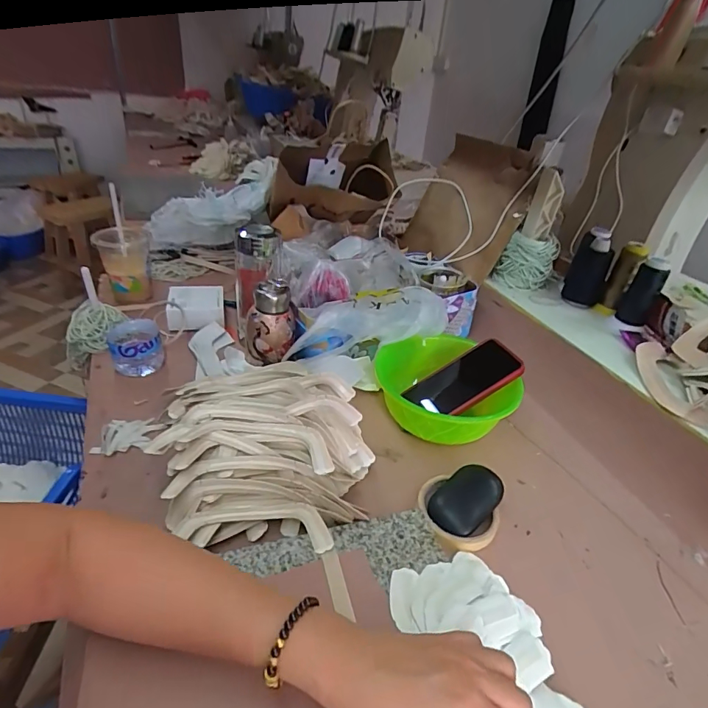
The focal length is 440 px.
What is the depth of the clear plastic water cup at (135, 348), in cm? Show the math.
Edges: (135, 318), (135, 377)
Real span ~ 8.7 cm
Span in the image = 377 - 318 = 59 px
Distance = focal length * real span / span in the image = 440 * 8.7 / 59 = 64.9 cm
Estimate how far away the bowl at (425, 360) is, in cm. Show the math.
Edges: (379, 387), (525, 387)
Real span ~ 19.9 cm
Span in the image = 525 - 379 = 146 px
Distance = focal length * real span / span in the image = 440 * 19.9 / 146 = 60.0 cm
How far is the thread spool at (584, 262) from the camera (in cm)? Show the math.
Edges: (601, 227), (576, 305)
Real span ~ 14.2 cm
Span in the image = sqrt((601 - 576)**2 + (305 - 227)**2) = 82 px
Distance = focal length * real span / span in the image = 440 * 14.2 / 82 = 76.2 cm
